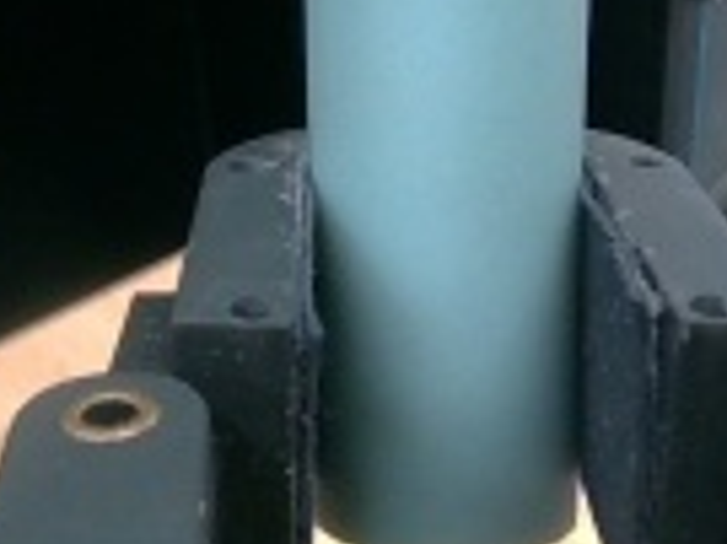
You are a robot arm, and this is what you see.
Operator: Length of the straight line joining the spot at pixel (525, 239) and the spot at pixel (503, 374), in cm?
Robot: 1.1 cm
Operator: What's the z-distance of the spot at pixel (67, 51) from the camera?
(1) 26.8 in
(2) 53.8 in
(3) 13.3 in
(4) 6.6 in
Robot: 2
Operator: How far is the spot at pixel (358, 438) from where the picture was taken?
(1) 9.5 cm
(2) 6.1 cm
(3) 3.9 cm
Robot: 1
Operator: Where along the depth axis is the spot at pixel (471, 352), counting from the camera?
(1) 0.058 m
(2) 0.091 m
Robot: 2
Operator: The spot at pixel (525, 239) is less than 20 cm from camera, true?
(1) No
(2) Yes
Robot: 2
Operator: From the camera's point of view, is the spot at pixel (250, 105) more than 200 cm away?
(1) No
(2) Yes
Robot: 1
